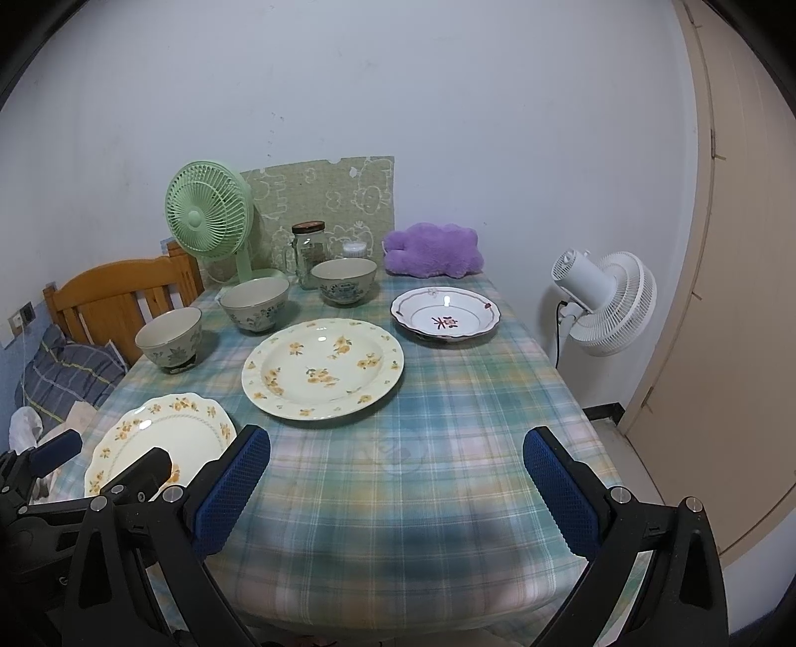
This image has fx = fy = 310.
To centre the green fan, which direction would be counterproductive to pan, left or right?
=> right
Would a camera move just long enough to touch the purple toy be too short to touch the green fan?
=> no
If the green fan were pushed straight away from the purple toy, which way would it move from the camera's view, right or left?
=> left
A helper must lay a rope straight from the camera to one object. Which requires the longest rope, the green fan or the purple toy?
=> the purple toy
